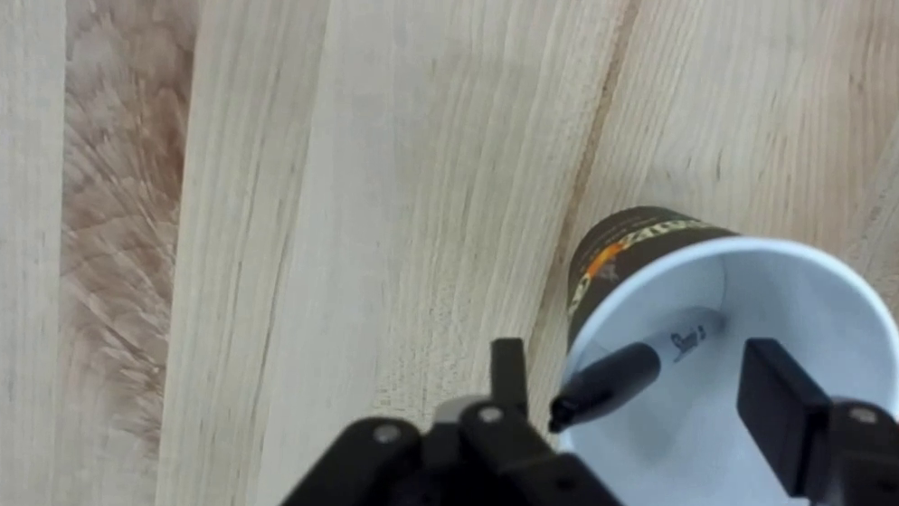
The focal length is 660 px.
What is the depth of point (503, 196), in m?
0.254
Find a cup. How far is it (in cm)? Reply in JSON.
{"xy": [659, 458], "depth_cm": 22.0}
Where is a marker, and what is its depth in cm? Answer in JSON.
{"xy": [610, 381], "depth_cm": 16.4}
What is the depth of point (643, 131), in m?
0.249
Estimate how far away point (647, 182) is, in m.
0.256
